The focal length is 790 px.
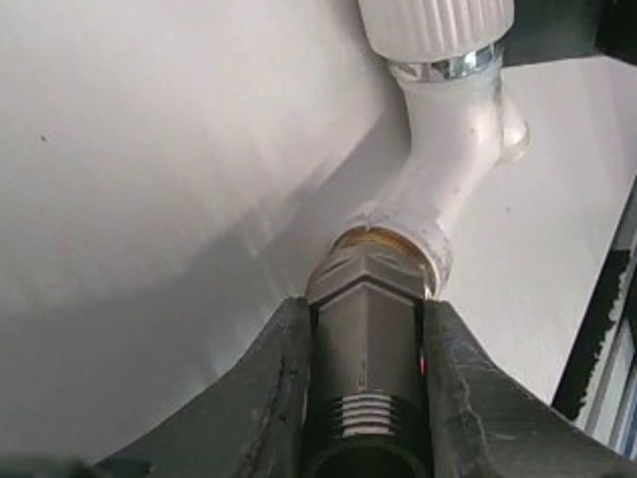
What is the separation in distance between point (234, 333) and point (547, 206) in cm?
19.0

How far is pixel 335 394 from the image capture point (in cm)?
12.2

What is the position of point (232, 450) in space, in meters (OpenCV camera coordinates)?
(-0.009, 0.022, 0.082)

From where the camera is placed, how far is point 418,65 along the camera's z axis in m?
0.188

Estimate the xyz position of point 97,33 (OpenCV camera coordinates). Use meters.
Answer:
(-0.036, -0.034, 0.132)

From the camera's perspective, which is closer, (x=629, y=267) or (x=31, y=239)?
(x=31, y=239)

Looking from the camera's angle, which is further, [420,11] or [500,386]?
[420,11]

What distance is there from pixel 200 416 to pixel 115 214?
0.050 m

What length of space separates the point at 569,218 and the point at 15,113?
262 mm

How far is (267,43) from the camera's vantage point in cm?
16.8

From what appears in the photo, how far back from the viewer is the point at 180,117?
146 millimetres

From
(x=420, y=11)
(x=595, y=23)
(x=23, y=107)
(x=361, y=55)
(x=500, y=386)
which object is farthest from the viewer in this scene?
(x=595, y=23)

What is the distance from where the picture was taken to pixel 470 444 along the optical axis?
0.083 metres

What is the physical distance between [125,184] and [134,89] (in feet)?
0.055

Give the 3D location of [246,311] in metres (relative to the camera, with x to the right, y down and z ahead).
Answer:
(-0.014, 0.014, 0.158)

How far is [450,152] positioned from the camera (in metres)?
0.195

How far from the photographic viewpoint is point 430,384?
0.122 meters

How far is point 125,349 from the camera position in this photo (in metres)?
0.133

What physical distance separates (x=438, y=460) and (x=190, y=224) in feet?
0.209

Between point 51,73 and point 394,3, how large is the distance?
84 millimetres

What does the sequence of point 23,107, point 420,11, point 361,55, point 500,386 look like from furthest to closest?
point 361,55
point 420,11
point 23,107
point 500,386

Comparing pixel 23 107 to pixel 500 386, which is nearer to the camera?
pixel 500 386

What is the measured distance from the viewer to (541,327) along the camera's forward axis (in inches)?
11.63
